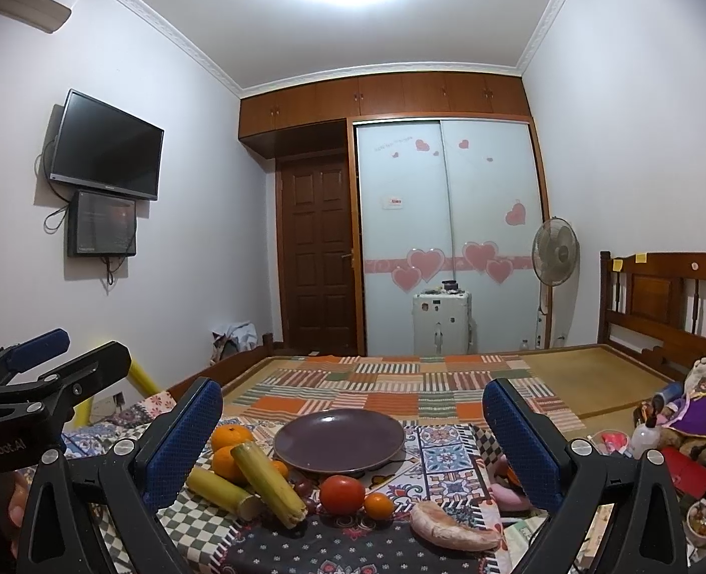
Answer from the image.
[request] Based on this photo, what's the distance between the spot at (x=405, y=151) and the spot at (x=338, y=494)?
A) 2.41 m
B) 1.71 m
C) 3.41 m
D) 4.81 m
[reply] A
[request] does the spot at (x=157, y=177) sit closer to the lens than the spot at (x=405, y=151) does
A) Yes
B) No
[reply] A
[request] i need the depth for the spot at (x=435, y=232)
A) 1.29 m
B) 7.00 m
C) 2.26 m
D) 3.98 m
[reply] C
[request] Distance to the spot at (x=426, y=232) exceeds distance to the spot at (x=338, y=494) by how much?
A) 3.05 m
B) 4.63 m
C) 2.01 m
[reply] C
